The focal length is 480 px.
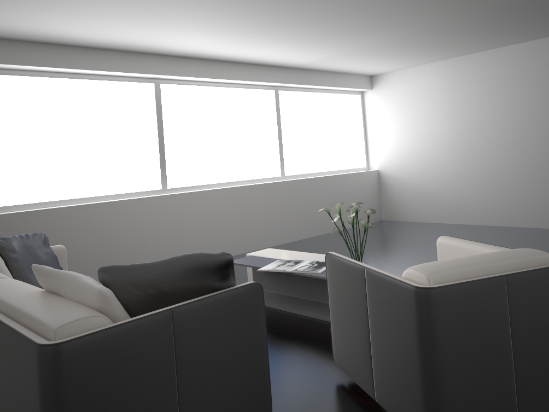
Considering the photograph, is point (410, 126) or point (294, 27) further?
point (410, 126)

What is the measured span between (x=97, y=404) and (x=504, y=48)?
6.72 metres

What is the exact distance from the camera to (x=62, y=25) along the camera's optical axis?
409 centimetres

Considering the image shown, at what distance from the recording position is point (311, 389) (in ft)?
8.44

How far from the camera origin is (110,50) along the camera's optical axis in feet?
16.6

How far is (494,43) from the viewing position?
6187mm

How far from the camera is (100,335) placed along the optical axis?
1.65m

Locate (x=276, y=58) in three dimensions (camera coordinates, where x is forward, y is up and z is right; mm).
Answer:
(6143, 1925, 25)

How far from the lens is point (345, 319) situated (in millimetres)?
2499

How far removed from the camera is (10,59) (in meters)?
4.44

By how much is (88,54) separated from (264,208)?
2.96m

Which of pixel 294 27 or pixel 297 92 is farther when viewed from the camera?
pixel 297 92

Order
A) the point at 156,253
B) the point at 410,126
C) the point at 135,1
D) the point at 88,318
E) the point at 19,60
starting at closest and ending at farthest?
the point at 88,318 < the point at 135,1 < the point at 19,60 < the point at 156,253 < the point at 410,126

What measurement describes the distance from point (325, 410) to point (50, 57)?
4.16 metres

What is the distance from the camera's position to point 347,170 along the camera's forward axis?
8.07 meters

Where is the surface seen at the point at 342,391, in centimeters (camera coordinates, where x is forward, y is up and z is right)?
(253, -92, 34)

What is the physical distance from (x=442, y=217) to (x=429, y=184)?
55cm

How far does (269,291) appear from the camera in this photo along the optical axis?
4381mm

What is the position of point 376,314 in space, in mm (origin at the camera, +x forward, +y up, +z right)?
(2176, -468, 446)

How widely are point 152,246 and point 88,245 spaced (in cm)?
72

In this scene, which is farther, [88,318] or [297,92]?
[297,92]

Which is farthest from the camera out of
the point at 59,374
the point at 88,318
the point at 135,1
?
the point at 135,1

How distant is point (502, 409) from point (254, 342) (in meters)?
0.99
